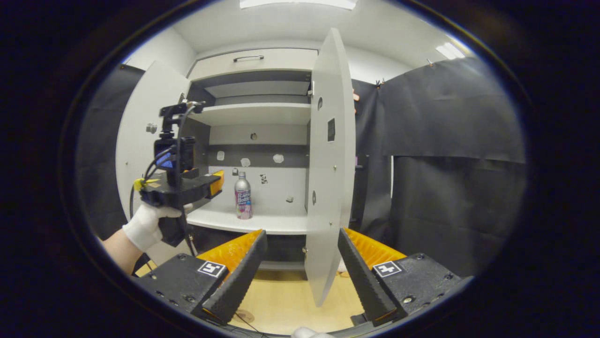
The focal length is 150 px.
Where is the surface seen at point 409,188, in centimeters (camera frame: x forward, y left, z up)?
(75.6, -68.7, -10.9)

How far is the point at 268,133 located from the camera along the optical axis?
705 millimetres

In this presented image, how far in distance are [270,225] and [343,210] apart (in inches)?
15.57

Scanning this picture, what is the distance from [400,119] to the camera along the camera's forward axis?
81.9 centimetres

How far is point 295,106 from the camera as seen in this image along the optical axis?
444 millimetres

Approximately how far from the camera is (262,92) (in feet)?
2.092

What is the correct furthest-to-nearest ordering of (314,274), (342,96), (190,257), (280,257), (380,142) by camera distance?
(380,142), (280,257), (314,274), (342,96), (190,257)

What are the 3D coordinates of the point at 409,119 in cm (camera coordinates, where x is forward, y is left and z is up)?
(73.3, -71.8, 39.1)

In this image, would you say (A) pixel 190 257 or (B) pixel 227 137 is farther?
(B) pixel 227 137

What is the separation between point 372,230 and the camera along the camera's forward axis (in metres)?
1.059

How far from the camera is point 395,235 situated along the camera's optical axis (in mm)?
814

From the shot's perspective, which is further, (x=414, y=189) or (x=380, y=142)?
(x=380, y=142)

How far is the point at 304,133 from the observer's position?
0.720 metres

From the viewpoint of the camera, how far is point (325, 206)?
268 millimetres

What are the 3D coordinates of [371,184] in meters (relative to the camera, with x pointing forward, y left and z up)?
(1.044, -0.534, -0.100)

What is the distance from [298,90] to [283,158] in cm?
38.9

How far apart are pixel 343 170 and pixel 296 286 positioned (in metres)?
0.621

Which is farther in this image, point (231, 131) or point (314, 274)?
point (231, 131)

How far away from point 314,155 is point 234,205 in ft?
1.826

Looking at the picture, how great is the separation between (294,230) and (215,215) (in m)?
0.337

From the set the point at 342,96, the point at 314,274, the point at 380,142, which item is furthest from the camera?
the point at 380,142

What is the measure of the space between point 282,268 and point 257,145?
674 mm

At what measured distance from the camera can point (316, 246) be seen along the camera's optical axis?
32.7 cm
